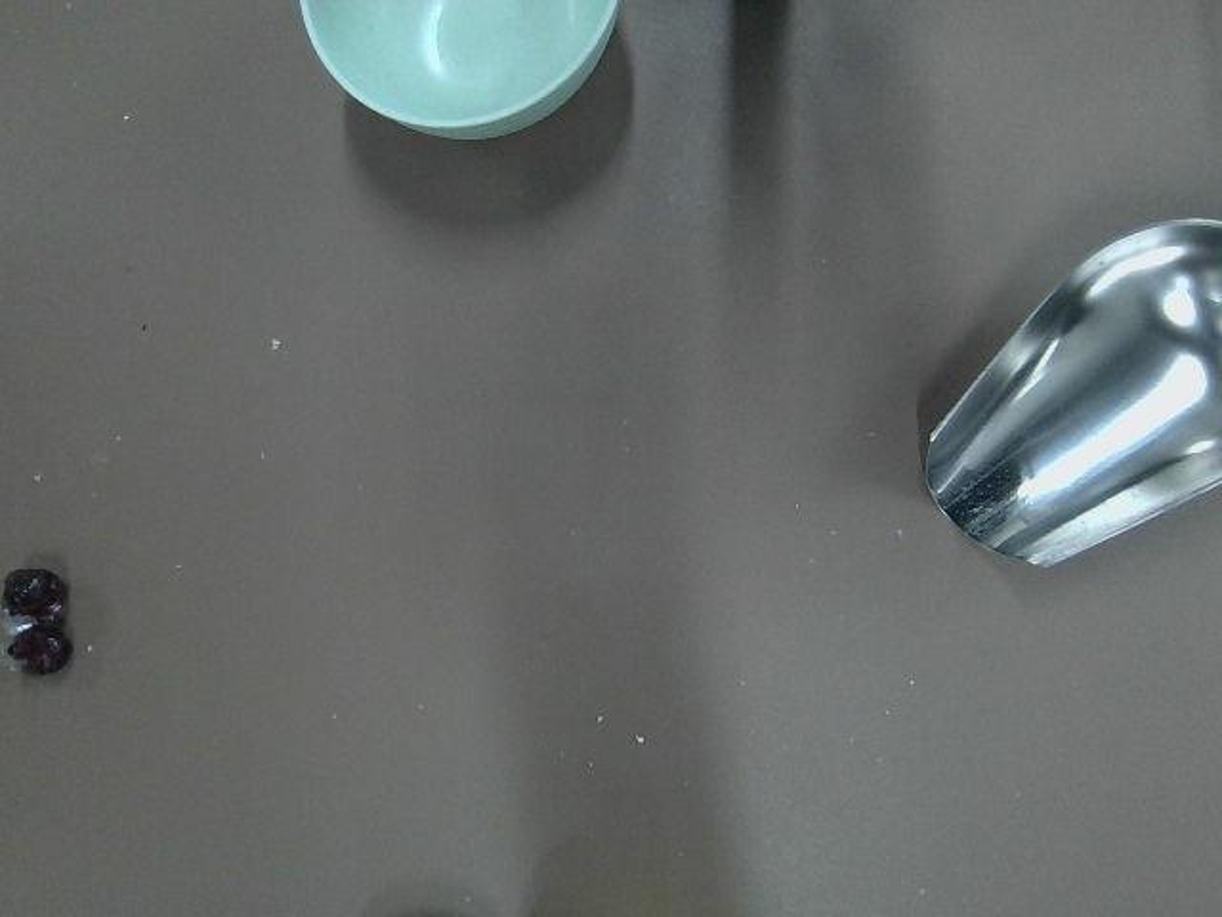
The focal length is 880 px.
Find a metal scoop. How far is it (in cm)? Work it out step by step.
Pixel: (1083, 434)
Endpoints: (1047, 300), (1155, 515)
Apparent span = √((1155 - 1047)² + (515 - 300)²) = 241 px
Actual span ≈ 9.3 cm
Depth = focal length · actual span / apparent span = 880 · 9.3 / 241 = 34.0 cm
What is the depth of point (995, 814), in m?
0.36
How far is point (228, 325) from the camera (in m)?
0.42
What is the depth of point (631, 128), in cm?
39.4
